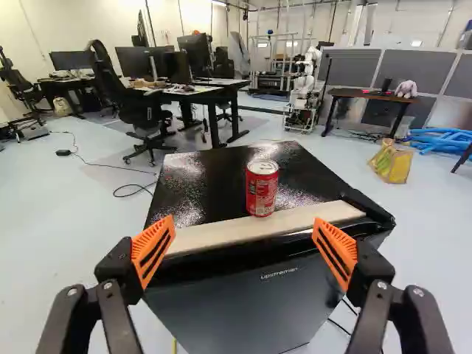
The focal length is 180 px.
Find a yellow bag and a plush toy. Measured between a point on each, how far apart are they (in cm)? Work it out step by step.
Yellow bag: at (399, 167), depth ≈ 174.1 cm
Plush toy: at (406, 89), depth ≈ 221.1 cm
Difference in the image plane ≈ 118.4 cm
Depth difference = 221.1 - 174.1 = 47.0 cm
Total distance = √(difference in the image plane² + depth difference²) = √(118.4² + 47.0²) = 127.4 cm
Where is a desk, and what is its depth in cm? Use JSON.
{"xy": [354, 93], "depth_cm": 254.2}
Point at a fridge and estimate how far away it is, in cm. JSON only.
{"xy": [280, 295], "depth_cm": 38.6}
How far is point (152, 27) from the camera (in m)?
4.880
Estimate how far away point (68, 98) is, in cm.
389.8
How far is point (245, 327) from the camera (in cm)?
45.7
